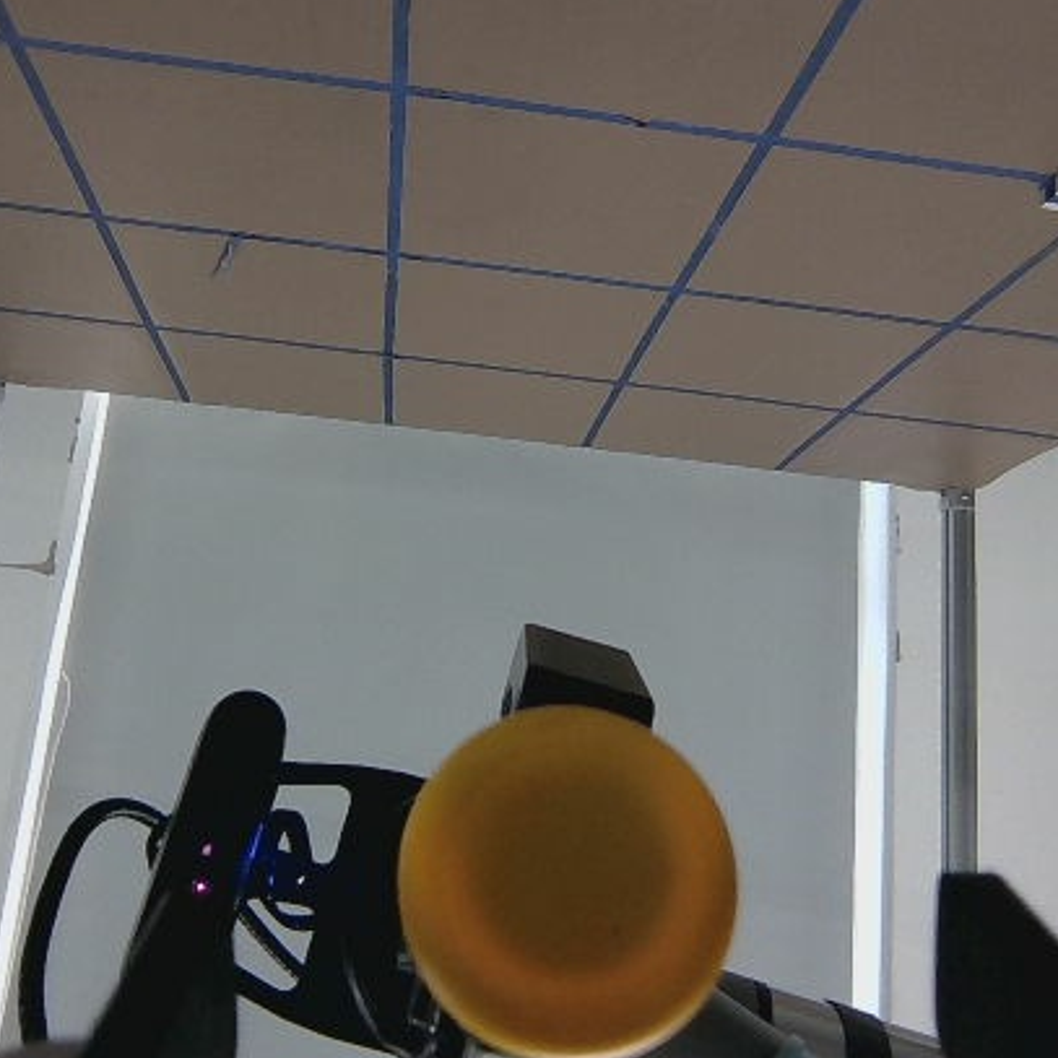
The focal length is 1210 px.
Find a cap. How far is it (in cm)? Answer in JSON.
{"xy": [567, 882], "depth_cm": 16.6}
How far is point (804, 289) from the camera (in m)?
0.989
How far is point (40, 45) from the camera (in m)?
0.749
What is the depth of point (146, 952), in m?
0.129
